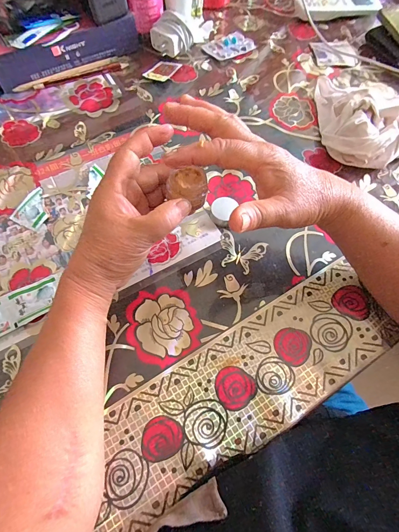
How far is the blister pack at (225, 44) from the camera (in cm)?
49.6
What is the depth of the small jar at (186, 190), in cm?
24.2
